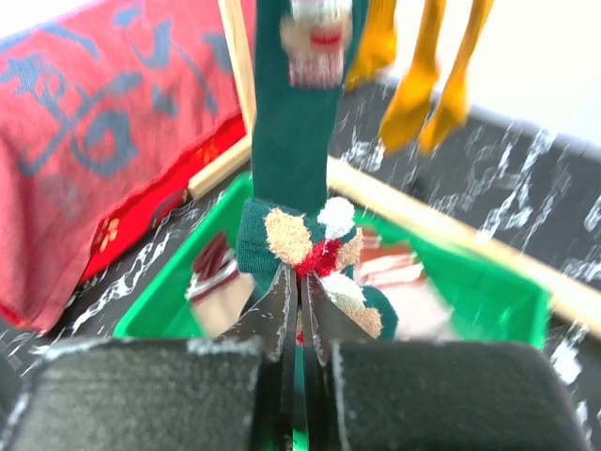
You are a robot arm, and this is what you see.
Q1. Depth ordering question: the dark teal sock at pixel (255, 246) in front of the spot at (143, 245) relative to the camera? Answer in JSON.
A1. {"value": true}

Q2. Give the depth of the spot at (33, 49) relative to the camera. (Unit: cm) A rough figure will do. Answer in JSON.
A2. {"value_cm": 48}

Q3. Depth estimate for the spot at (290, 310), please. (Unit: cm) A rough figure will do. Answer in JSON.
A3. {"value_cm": 10}

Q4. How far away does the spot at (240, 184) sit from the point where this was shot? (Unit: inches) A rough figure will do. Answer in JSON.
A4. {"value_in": 18}

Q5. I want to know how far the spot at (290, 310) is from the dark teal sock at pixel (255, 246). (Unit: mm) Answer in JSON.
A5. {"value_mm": 45}

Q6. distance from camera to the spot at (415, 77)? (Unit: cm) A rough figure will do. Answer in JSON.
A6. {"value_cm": 35}

